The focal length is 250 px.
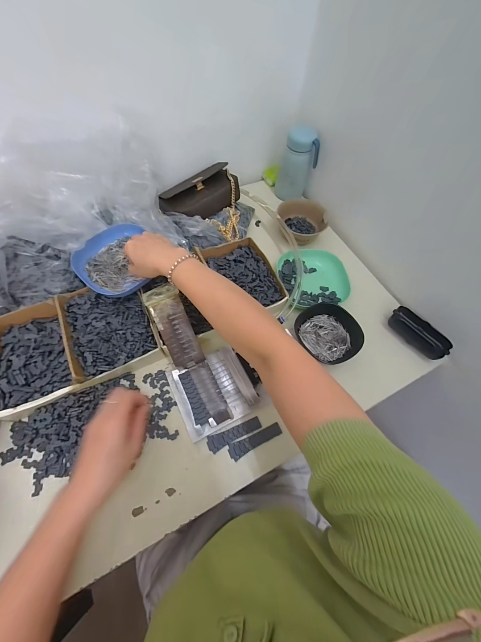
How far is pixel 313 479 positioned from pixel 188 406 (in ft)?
0.723

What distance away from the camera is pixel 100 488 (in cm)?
26.8

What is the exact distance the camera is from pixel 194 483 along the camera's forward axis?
14.12 inches

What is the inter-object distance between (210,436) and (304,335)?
229mm

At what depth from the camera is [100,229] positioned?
1.502 ft

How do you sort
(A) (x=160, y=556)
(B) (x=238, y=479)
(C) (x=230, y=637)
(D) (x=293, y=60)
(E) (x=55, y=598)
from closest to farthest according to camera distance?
(C) (x=230, y=637)
(E) (x=55, y=598)
(B) (x=238, y=479)
(A) (x=160, y=556)
(D) (x=293, y=60)

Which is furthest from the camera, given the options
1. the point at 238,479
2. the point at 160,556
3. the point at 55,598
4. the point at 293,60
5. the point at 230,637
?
the point at 293,60

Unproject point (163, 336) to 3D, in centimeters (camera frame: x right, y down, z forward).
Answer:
(-12.2, 2.5, 39.9)

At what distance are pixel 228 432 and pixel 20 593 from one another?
0.251m

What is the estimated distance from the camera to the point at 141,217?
50.1cm

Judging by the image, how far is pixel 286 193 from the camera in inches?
24.91

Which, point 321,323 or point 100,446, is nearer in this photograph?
point 100,446

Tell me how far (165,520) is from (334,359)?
34.1cm

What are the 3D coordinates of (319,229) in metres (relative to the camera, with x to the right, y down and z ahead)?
(0.177, -0.204, 0.561)

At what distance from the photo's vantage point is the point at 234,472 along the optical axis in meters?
0.365

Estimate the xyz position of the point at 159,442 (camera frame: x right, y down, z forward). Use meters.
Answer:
(-0.122, 0.182, 0.377)

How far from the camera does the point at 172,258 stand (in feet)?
1.144

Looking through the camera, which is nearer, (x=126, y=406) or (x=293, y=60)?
(x=126, y=406)

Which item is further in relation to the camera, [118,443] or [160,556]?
[160,556]

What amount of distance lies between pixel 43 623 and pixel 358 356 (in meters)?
0.529

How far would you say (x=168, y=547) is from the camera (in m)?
0.445

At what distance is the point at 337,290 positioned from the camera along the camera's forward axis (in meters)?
0.505

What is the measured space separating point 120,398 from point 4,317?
28.8cm
